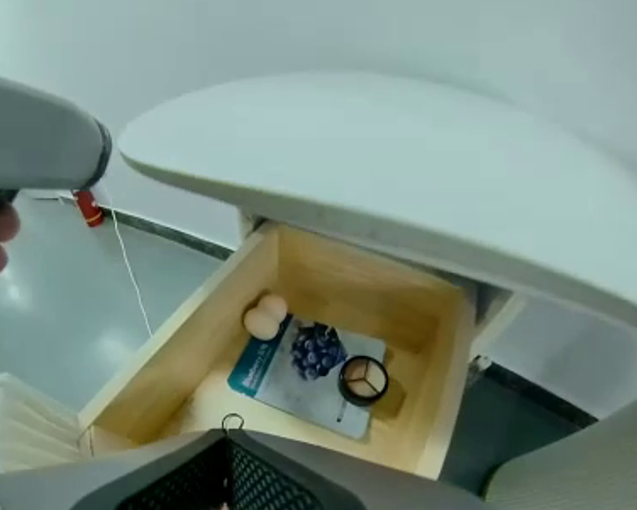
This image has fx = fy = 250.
What is the distance between the camera and the surface at (x=414, y=105)?
A) 11.0 cm B) 18.9 cm C) 32.5 cm D) 55.8 cm
B

Please tell me the depth of the surface at (x=212, y=338) as seen from the camera.
A) 71.1 cm B) 40.3 cm C) 22.8 cm D) 12.9 cm
C

Need the farther of the open drawer at (x=177, y=336) and the surface at (x=373, y=139) from the camera.
A) the surface at (x=373, y=139) B) the open drawer at (x=177, y=336)
B

camera to the surface at (x=214, y=92) longer than camera to the surface at (x=287, y=139)?
A) No B) Yes
B

Is the surface at (x=282, y=243) nearer the camera than the surface at (x=310, y=221) is?
A) No B) Yes
A

